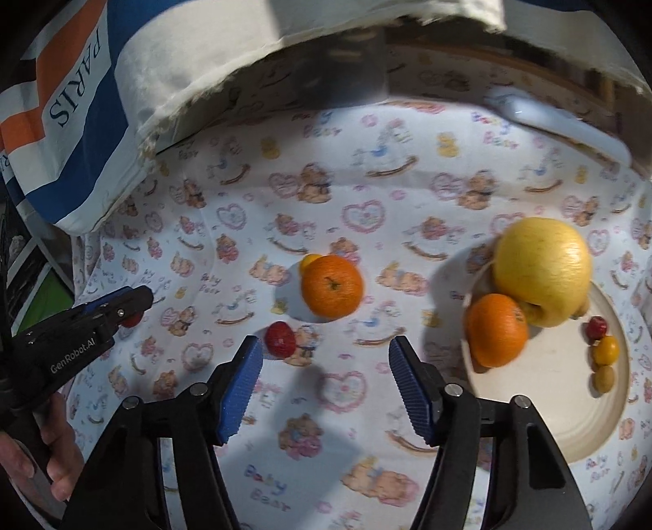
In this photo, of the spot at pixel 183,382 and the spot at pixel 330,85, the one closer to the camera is the spot at pixel 330,85.
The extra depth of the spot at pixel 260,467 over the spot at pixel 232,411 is two inches.
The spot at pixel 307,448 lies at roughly five inches from the camera.
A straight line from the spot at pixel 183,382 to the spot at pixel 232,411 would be six inches long.
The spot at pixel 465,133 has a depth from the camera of five inches.
